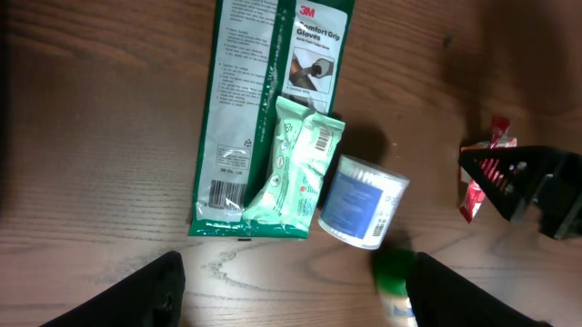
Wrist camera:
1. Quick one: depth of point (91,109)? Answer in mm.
269 millimetres
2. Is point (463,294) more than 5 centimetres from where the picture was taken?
yes
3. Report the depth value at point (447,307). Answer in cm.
7.1 centimetres
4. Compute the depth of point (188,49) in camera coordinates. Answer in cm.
28.3 centimetres
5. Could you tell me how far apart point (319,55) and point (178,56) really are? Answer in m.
0.142 metres
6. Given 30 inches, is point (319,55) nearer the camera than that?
yes
